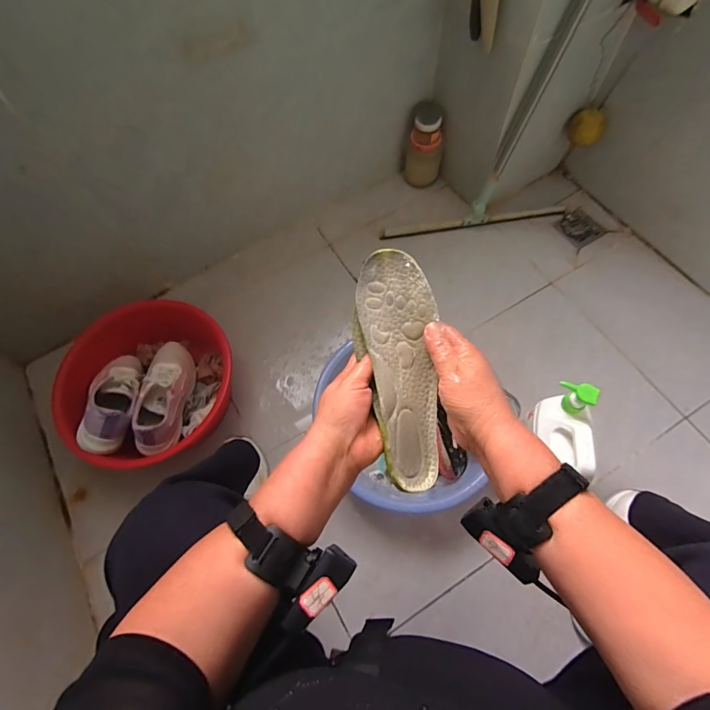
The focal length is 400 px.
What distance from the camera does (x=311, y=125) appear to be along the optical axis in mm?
889

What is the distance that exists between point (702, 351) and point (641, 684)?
2.969ft

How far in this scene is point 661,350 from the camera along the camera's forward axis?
895 mm

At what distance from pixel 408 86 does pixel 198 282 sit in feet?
2.245

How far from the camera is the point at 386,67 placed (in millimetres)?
872

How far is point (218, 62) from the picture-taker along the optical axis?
2.230ft

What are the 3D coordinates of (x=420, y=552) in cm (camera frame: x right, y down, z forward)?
(12.4, 37.5, 76.0)

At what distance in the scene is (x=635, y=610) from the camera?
0.246 metres

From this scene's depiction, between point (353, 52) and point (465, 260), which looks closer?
point (353, 52)

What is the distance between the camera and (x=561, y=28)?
697 millimetres

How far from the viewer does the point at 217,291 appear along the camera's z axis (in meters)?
1.004

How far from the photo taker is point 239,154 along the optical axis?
84.9 cm

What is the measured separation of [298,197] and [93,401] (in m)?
0.636

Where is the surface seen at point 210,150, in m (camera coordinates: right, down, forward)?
(-0.294, -0.416, 0.814)

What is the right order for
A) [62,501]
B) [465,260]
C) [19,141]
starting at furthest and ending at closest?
[465,260] → [62,501] → [19,141]

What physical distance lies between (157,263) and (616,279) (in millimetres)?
1098

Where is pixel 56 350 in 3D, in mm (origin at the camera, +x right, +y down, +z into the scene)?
(-712, -10, 954)

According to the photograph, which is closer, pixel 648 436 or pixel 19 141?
pixel 19 141

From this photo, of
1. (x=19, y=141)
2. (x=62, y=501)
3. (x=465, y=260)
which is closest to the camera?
(x=19, y=141)

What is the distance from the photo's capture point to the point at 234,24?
0.652m

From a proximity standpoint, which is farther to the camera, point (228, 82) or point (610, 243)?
point (610, 243)

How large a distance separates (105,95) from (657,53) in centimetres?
102.5

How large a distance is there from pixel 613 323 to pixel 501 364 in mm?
293
